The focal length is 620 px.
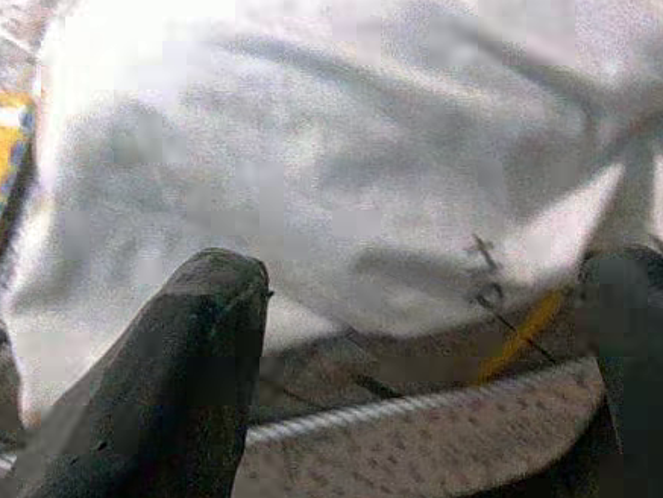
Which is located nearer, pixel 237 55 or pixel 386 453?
pixel 237 55

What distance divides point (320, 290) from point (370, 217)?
0.136 ft

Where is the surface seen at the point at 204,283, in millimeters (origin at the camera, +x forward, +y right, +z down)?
(83, -16, 4)

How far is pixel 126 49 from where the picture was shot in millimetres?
261

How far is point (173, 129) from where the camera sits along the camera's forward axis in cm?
26.0

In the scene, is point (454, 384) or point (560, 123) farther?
point (454, 384)

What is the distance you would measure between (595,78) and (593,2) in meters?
0.04

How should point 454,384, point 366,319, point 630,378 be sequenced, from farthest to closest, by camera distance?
point 454,384 > point 366,319 > point 630,378

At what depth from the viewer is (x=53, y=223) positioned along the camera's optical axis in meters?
0.27

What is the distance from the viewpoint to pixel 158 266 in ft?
0.91

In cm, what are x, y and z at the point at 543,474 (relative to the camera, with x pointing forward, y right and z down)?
(47.9, 16.7, 17.7)

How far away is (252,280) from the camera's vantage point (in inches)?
3.70

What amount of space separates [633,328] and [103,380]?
6.7cm

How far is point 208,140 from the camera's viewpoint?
0.855 feet

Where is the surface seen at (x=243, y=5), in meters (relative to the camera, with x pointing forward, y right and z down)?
(0.262, -0.037, -0.103)

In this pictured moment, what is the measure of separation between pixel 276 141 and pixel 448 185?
0.08 meters

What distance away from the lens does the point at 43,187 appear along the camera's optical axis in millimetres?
271

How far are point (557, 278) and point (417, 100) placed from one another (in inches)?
4.33

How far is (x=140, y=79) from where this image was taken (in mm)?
258

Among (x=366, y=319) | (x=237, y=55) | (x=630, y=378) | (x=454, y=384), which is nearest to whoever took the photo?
(x=630, y=378)

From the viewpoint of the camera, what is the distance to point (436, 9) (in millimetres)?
261

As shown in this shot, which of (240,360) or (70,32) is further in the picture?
(70,32)

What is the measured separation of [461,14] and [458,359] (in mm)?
181
